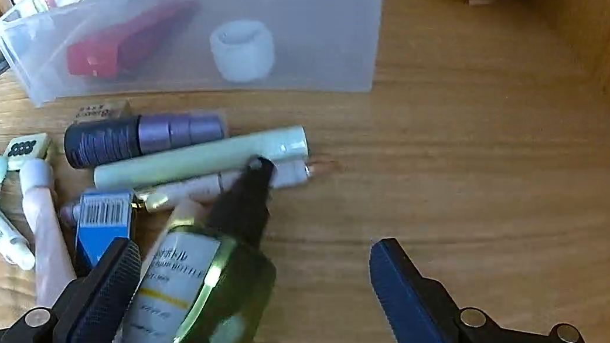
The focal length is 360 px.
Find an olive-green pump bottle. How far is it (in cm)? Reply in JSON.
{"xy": [199, 304], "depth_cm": 9.2}
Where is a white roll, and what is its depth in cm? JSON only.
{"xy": [241, 44], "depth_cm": 19.0}
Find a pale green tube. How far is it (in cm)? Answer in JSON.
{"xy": [277, 145], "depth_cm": 16.6}
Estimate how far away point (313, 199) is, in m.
0.157
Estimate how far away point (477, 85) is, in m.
0.191
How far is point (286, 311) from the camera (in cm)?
12.5
